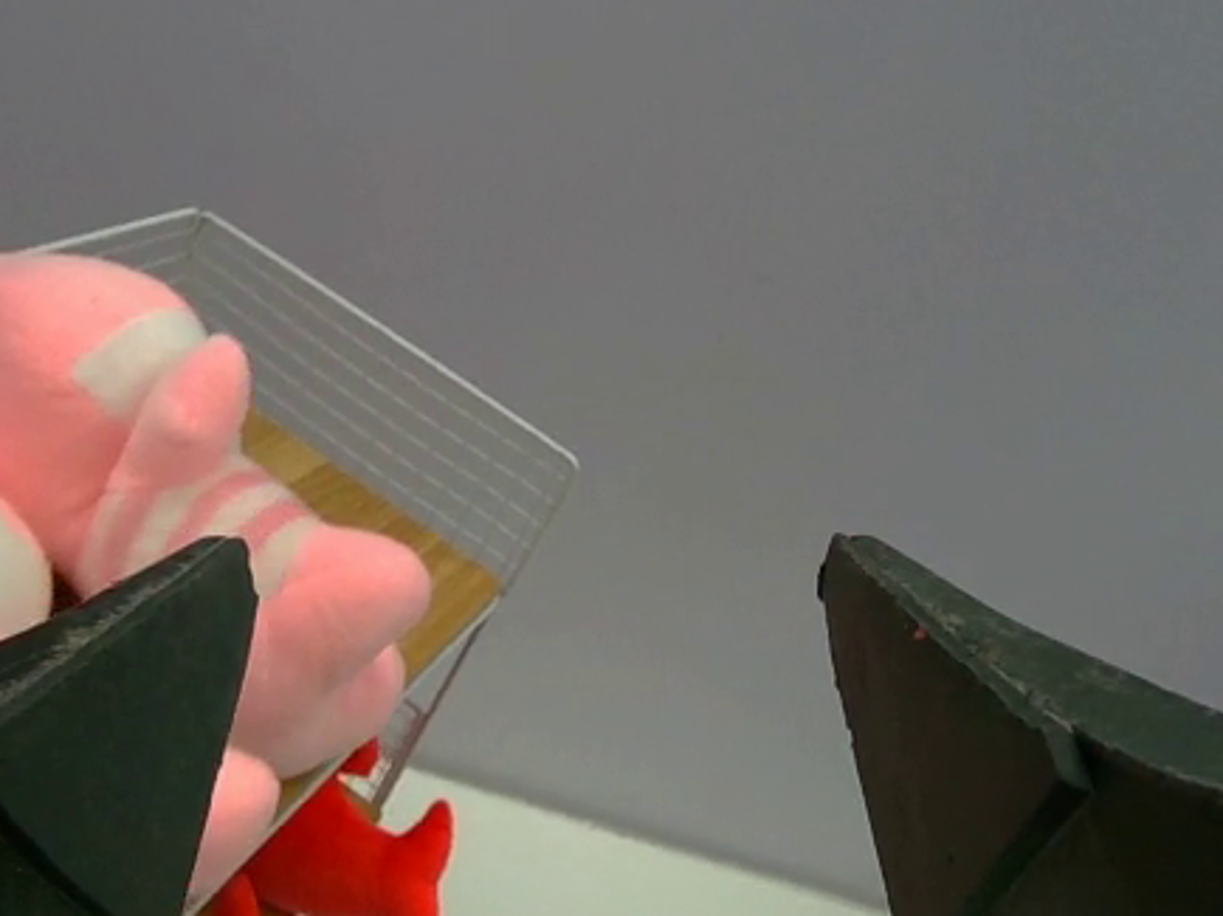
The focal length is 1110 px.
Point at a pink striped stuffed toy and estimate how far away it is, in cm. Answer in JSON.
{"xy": [80, 384], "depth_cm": 30.0}
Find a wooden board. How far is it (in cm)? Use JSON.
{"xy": [362, 503], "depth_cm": 46.8}
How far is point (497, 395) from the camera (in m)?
0.72
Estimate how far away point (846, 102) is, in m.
0.62
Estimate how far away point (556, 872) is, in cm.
89.0
